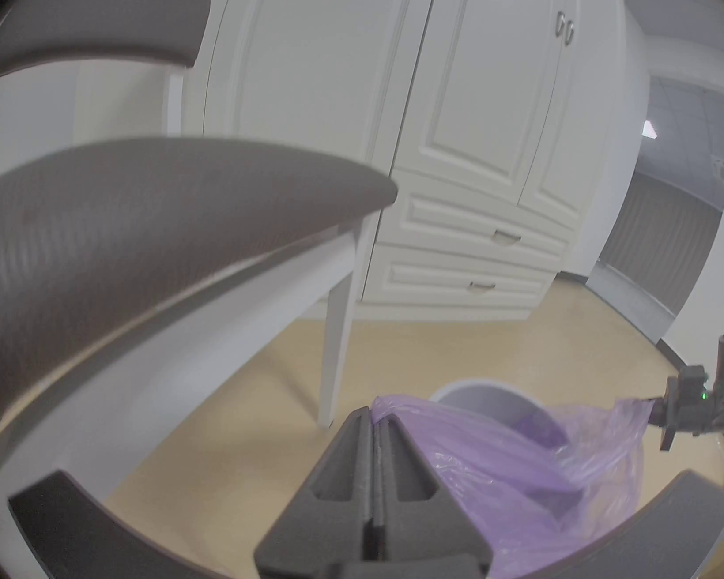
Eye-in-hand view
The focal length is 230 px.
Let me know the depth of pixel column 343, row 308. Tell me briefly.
Looking through the camera, pixel column 343, row 308 is about 9.9 in away.

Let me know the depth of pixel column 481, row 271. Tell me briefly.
Looking through the camera, pixel column 481, row 271 is about 26.4 in away.

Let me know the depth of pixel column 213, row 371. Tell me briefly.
Looking through the camera, pixel column 213, row 371 is about 3.3 in away.

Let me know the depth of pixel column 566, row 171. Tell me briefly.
Looking through the camera, pixel column 566, row 171 is about 20.4 in away.

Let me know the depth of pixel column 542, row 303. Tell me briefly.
Looking through the camera, pixel column 542, row 303 is about 43.7 in away.

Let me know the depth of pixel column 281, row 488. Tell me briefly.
Looking through the camera, pixel column 281, row 488 is about 11.2 in away.

